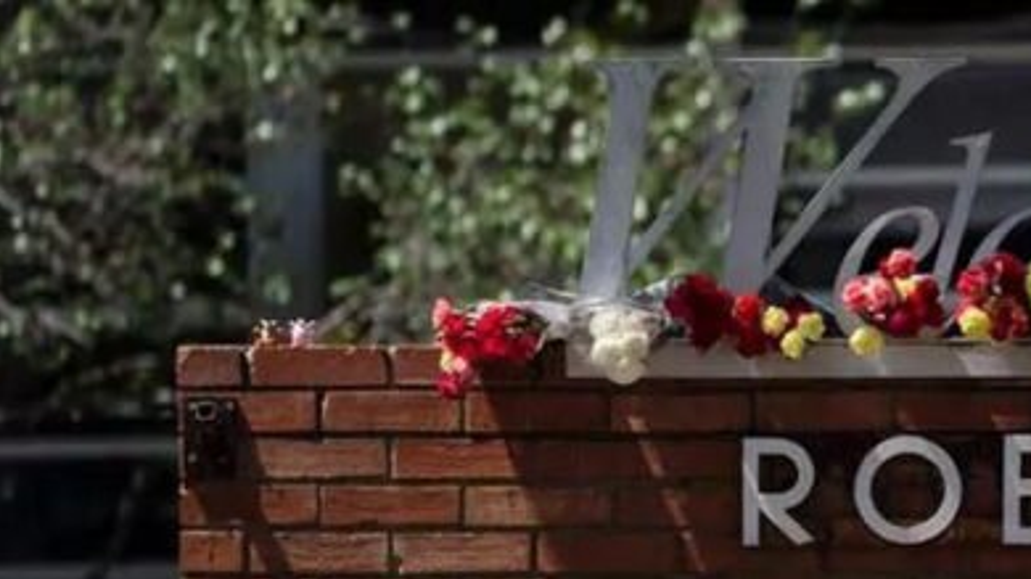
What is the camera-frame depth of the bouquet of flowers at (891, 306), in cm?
1440.6
